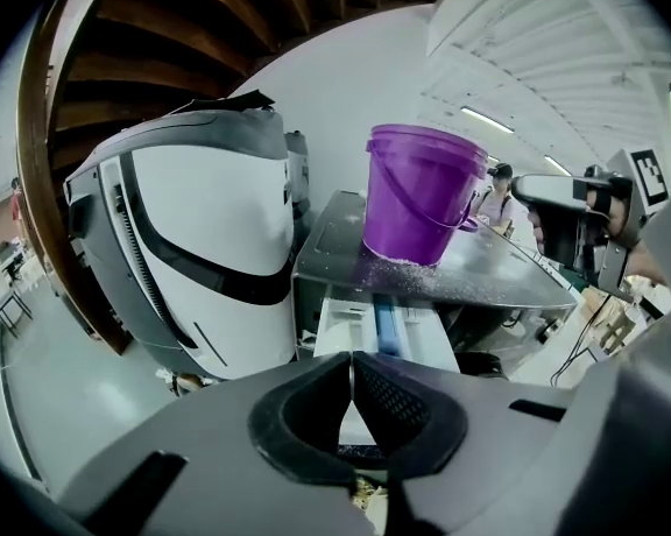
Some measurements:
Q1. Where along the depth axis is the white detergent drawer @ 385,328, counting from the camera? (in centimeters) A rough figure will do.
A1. 21 cm.

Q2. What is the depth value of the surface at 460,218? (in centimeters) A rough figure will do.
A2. 20 cm.

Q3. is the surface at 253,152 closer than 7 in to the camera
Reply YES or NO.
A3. NO.

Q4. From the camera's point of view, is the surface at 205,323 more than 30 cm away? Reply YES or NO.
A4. YES.

